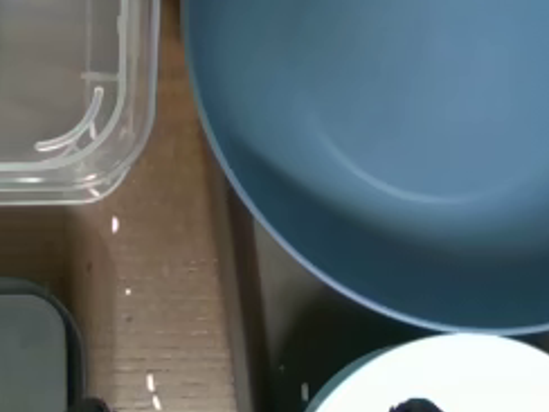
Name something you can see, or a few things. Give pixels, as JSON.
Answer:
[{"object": "clear tub", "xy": [127, 21]}]

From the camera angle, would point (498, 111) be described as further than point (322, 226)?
Yes

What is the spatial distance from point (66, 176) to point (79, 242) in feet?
0.08

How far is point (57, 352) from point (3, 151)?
7.4 cm

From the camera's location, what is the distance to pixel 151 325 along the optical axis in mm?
267

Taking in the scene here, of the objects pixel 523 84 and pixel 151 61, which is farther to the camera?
pixel 523 84

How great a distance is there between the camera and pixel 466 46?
0.931ft

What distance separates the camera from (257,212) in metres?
0.22

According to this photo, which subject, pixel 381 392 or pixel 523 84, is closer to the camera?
pixel 381 392

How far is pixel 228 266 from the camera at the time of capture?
0.889ft

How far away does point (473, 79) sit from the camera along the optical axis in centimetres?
28.4

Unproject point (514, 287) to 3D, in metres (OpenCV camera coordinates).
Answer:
(0.081, 0.027, 0.252)

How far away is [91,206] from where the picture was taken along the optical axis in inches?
10.39

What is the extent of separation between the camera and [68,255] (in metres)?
0.26

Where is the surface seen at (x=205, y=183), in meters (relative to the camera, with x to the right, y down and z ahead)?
(-0.026, -0.009, 0.271)

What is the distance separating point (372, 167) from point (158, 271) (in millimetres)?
89

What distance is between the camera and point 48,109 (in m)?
0.26

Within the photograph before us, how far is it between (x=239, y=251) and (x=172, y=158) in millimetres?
42
